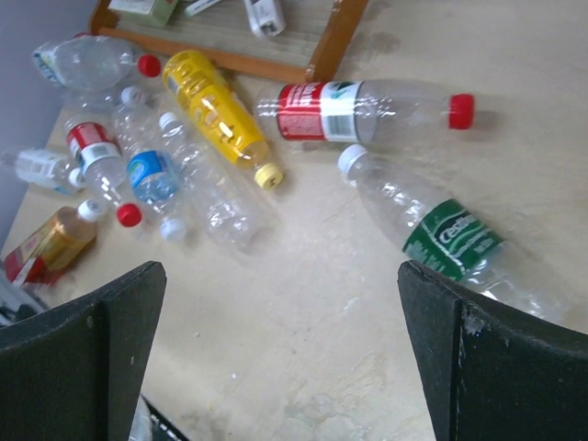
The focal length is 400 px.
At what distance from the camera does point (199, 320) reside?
0.49 m

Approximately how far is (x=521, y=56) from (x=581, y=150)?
0.356ft

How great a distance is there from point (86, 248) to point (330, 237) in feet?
1.37

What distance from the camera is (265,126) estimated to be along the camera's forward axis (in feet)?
1.50

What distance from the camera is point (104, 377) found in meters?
0.10

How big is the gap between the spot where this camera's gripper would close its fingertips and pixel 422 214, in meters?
0.22

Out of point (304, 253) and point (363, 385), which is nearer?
point (363, 385)

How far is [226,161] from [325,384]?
11.62 inches

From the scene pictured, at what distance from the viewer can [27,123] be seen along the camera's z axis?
72.8cm

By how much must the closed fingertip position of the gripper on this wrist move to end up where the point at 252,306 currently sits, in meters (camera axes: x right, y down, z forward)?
(-0.044, 0.082, 0.313)

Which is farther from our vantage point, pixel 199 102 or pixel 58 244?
pixel 58 244

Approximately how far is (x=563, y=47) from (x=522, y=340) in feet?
1.32

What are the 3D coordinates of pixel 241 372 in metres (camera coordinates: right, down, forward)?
(-0.061, 0.174, 0.451)

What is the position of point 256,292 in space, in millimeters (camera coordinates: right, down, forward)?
(-44, 84, 463)

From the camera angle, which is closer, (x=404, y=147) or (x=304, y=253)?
(x=404, y=147)

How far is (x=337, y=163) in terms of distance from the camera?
0.45 metres

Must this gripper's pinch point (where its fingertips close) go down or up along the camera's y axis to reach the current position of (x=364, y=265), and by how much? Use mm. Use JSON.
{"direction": "down", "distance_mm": 29}

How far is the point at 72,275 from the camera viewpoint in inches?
24.71

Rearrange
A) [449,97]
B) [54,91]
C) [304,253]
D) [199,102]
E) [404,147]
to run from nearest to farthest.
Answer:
[449,97], [404,147], [304,253], [199,102], [54,91]

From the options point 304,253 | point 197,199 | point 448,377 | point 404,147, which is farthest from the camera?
point 197,199

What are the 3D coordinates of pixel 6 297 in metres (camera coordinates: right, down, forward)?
(-0.512, 0.137, 0.686)

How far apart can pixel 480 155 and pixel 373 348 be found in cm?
21.3

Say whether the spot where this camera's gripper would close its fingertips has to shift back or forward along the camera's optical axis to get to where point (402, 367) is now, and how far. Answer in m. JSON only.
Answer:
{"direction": "forward", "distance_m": 0.224}

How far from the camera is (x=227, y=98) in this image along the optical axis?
476 millimetres

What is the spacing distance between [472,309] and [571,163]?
328 mm

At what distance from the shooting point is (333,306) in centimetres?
41.7

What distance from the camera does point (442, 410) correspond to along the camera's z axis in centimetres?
11.0
